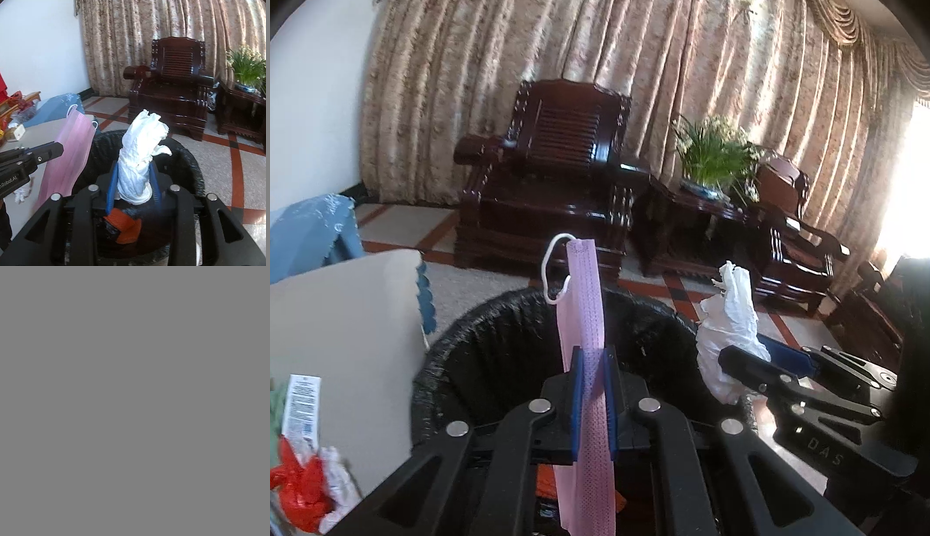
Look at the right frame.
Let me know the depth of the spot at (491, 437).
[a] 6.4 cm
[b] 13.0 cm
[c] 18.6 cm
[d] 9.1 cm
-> a
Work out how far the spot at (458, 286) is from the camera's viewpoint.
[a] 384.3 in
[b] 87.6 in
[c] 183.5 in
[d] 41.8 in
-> d
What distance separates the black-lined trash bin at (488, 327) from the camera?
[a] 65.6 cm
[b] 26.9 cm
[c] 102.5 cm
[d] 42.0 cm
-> b
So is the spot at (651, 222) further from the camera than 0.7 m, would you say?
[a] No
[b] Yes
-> b
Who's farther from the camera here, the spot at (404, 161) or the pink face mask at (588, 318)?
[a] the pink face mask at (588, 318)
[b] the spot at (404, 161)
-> b
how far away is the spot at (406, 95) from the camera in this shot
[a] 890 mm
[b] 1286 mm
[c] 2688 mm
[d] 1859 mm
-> b
